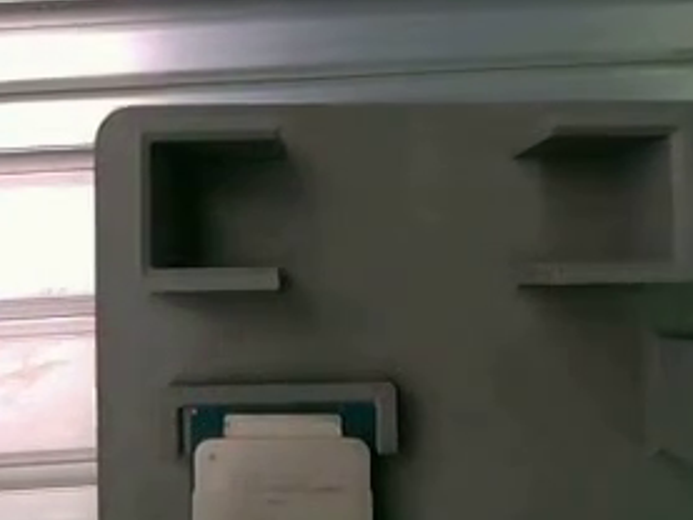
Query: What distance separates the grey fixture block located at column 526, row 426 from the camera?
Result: ~10.2 in
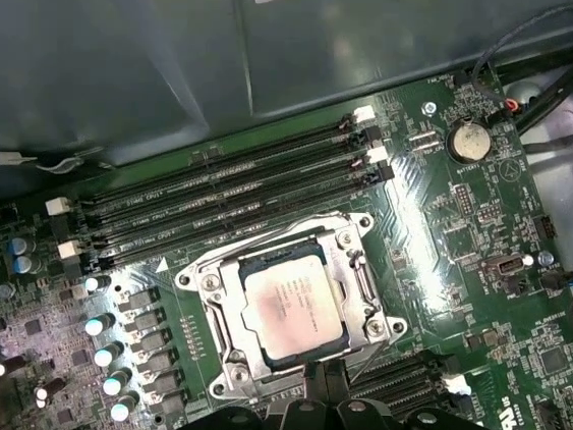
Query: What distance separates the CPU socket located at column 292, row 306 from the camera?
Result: ~7.6 in
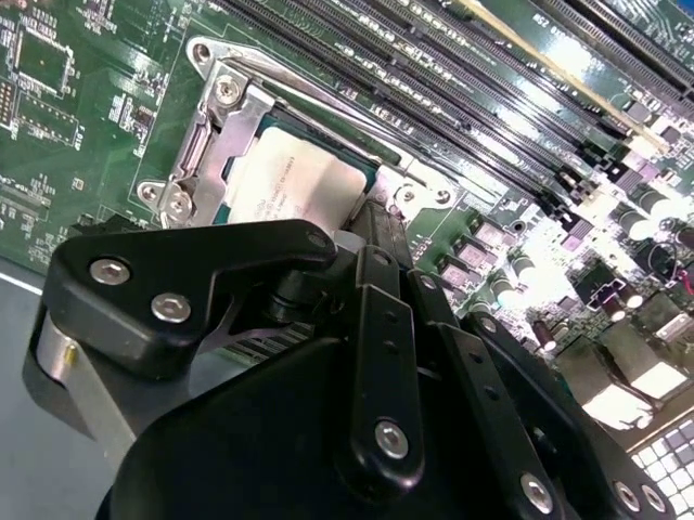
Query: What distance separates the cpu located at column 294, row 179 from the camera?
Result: ~5.8 in
